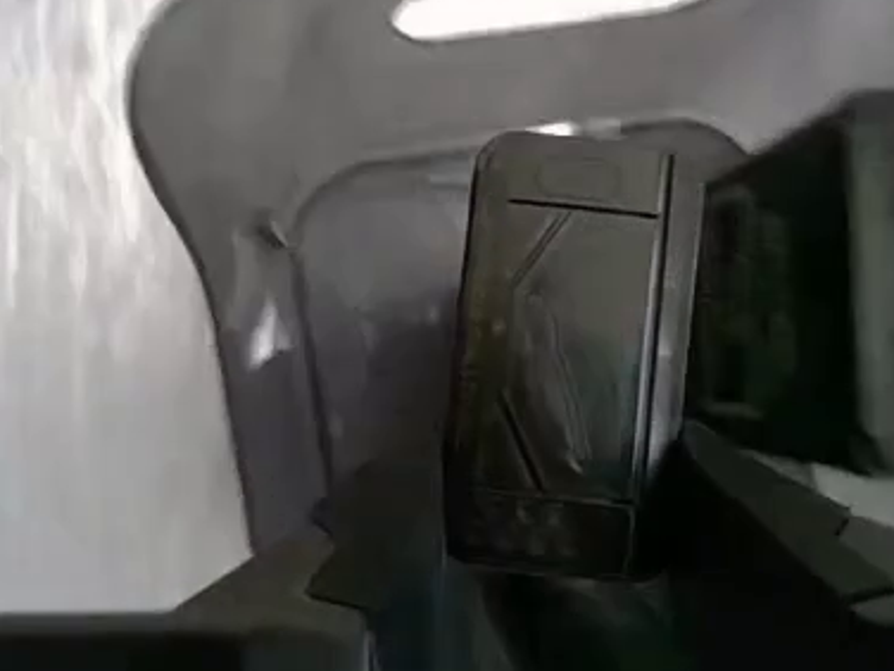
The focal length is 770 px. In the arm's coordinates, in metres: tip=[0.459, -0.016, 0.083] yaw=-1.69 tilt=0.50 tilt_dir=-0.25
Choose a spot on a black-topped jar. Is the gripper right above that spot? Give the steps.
Black-topped jar: pixel (564, 341)
Spot straight below the gripper: (550, 451)
Offset right in the image ≈ -0.001 m
Offset up in the image ≈ 0.014 m
Image right, in the arm's axes = (cos(yaw), sin(yaw)) = (cos(-1.69), sin(-1.69)) = (-0.119, -0.993)
Image up, in the arm's axes = (-sin(yaw), cos(yaw)) = (0.993, -0.119)
Move = offset right × image right + offset up × image up = -0.001 × (-0.119, -0.993) + 0.014 × (0.993, -0.119) = (0.014, -0.001) m
Goal = tip + move = (0.459, -0.016) + (0.014, -0.001) = (0.473, -0.017) m
Distance to move = √(0.014² + (-0.001)²) = 0.014 m
Lined up (within 0.02 m)? 0.014 < 0.02, so yes
